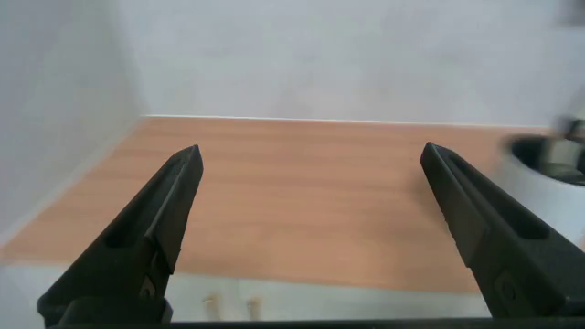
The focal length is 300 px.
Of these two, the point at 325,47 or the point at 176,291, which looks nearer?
the point at 176,291

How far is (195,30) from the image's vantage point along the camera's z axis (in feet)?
2.791

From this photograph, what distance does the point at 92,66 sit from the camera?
768 millimetres

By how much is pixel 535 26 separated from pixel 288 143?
72.4 cm

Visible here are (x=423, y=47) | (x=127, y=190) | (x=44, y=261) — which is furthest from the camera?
(x=423, y=47)

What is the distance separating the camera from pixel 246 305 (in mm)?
559

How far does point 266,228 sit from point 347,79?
53.7 cm

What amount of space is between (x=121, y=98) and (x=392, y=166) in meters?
0.793

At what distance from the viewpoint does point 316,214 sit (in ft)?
2.039

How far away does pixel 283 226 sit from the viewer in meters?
0.595

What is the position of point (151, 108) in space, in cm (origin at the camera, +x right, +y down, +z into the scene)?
(-47.4, -19.5, 100.7)

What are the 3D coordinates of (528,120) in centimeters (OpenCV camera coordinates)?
(74.7, -14.5, 94.1)

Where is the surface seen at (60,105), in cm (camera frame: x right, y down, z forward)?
(-53.1, -13.9, 68.4)

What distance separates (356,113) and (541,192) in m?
0.610

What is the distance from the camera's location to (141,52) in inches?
35.44

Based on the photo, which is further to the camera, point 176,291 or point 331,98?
point 331,98

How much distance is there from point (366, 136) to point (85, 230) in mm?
731

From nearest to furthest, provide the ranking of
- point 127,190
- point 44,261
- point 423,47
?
point 44,261 < point 127,190 < point 423,47

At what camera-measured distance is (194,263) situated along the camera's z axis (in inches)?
20.54

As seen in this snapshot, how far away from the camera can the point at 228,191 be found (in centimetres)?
68.2

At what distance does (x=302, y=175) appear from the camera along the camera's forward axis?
0.732 metres

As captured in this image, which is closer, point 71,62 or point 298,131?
point 71,62

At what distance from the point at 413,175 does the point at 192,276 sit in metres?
0.541
